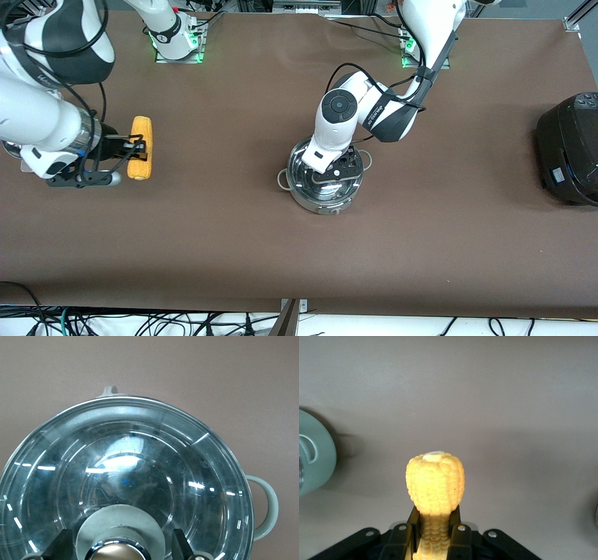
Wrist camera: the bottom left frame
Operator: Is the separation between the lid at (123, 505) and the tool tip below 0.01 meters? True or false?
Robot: false
